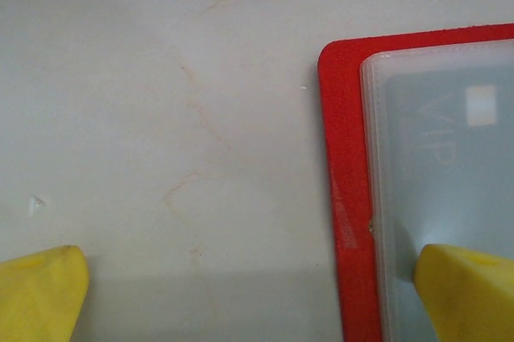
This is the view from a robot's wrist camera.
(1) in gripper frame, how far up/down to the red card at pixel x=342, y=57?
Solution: up 2.0 inches
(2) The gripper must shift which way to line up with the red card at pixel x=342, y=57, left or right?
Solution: right
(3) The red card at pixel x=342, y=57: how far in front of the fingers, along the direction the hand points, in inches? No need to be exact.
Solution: 1 inch
